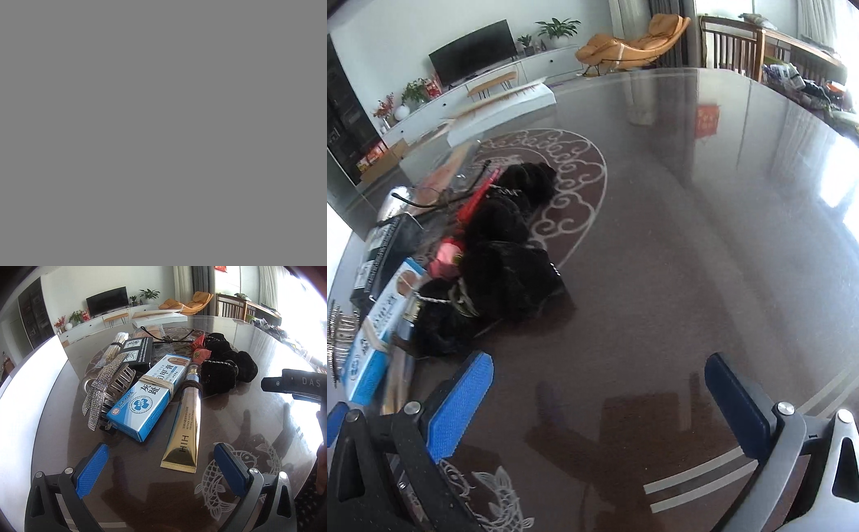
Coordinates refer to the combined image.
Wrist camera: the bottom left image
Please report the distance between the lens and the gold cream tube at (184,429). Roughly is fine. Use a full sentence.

The z-distance from the camera to the gold cream tube at (184,429) is 0.12 meters.

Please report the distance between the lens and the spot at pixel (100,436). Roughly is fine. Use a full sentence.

The z-distance from the camera to the spot at pixel (100,436) is 0.14 meters.

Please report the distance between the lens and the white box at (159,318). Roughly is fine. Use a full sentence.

The z-distance from the camera to the white box at (159,318) is 0.39 meters.

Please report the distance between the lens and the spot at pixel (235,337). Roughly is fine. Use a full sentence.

The z-distance from the camera to the spot at pixel (235,337) is 0.31 meters.

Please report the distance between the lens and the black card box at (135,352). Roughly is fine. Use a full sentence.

The z-distance from the camera to the black card box at (135,352) is 0.18 meters.

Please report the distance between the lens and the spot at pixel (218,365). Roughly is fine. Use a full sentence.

The z-distance from the camera to the spot at pixel (218,365) is 0.14 meters.

